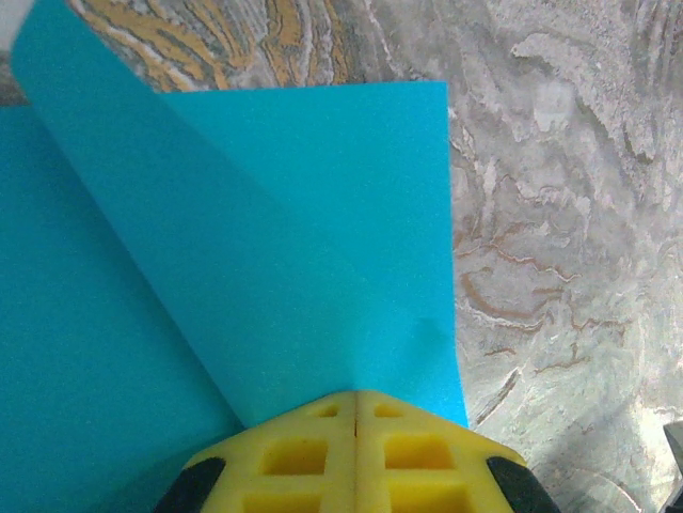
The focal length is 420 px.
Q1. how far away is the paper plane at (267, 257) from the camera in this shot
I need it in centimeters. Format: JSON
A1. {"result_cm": 7.2}

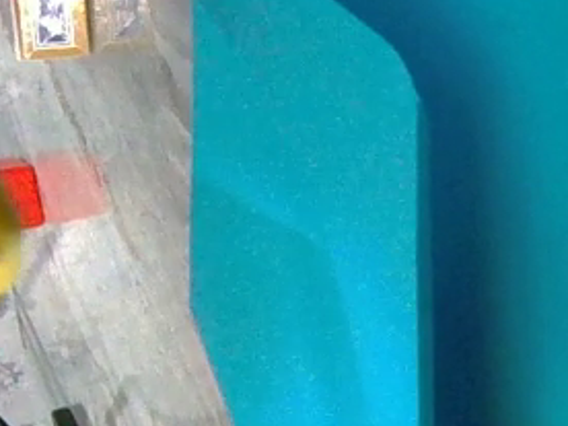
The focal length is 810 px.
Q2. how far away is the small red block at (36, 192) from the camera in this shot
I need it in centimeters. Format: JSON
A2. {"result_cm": 40.6}

